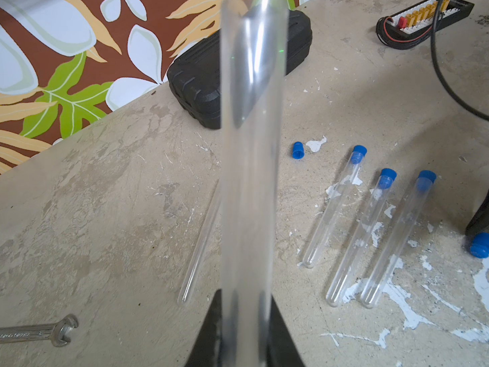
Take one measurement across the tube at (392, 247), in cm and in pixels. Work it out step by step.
True size ≈ 15.9 cm
Edge pixels: (366, 306), (428, 170)
Apparent size = √((428 - 366)² + (306 - 170)²) = 149 px
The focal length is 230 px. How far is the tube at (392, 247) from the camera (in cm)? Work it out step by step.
Distance = focal length · true size / apparent size = 230 · 15.9 / 149 = 24.5 cm
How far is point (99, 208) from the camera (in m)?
0.340
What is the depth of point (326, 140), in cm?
32.3
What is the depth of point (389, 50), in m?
0.394
